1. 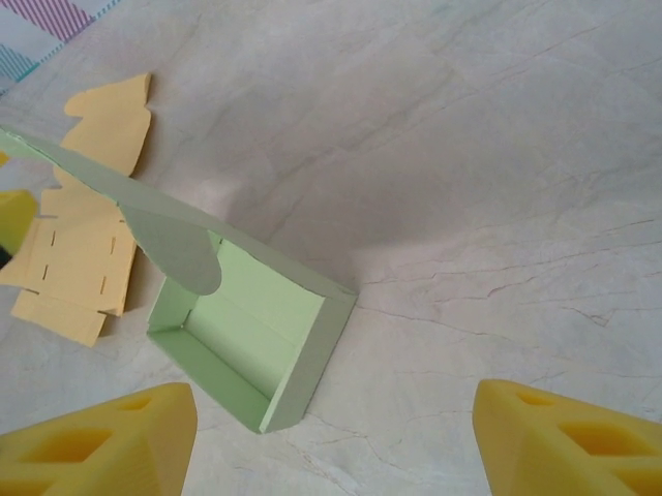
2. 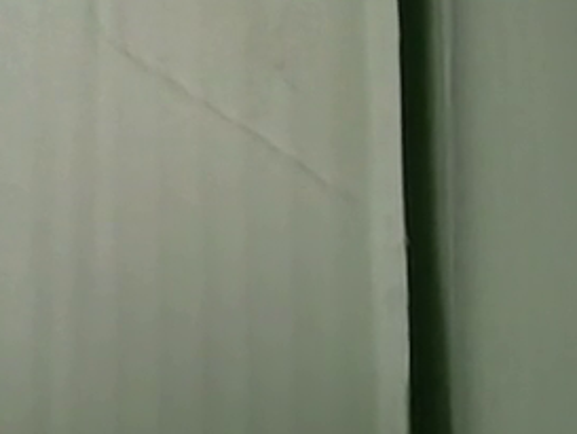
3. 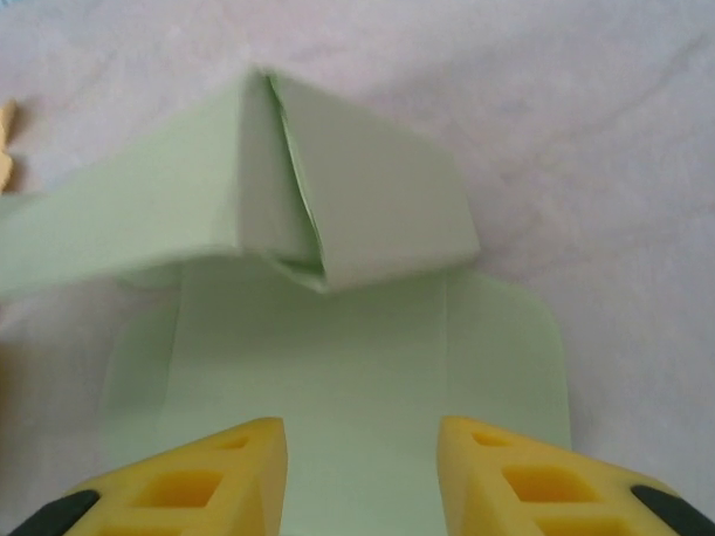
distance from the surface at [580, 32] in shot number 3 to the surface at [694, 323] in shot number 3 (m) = 0.13
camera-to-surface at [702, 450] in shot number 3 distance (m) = 0.14
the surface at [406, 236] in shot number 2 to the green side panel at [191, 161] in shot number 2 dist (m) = 0.02
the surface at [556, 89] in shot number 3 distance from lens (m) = 0.20
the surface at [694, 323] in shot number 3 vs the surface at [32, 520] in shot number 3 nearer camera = surface at [32, 520] in shot number 3
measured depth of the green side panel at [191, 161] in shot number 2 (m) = 0.07
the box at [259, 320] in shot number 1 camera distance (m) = 0.32
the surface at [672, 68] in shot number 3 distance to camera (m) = 0.18
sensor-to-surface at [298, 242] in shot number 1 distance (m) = 0.32
